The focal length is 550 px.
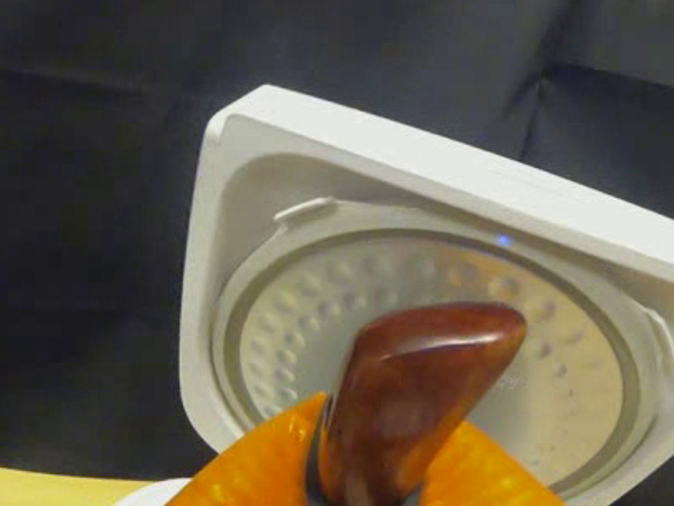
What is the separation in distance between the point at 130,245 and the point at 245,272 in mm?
527

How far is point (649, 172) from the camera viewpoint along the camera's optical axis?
1.638 ft

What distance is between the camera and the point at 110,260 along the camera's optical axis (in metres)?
0.656

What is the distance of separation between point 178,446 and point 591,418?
829 millimetres

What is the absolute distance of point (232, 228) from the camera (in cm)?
18.3

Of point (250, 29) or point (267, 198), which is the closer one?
point (267, 198)

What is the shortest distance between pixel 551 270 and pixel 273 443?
90mm

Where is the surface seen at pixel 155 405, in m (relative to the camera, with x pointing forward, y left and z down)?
(0.797, 0.288, 0.285)

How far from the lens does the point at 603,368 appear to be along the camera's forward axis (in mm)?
154

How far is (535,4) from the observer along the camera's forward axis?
22.91 inches

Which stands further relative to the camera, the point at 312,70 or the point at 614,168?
the point at 312,70

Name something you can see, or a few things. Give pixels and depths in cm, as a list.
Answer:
- glossy brown wooden spoon (401, 395): 9.0 cm

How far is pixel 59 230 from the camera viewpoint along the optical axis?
1.980 ft

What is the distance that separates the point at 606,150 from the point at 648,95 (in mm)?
85

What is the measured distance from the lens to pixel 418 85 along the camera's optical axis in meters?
0.654

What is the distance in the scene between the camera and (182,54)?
56.1cm

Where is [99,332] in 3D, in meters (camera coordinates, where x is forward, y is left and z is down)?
(0.697, 0.333, 0.136)

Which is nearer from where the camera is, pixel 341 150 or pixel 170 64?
pixel 341 150
